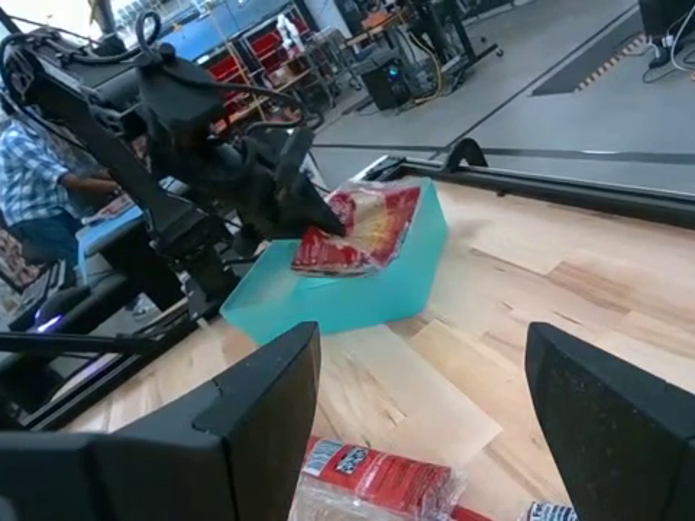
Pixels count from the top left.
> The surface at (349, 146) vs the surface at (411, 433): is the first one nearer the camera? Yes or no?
no
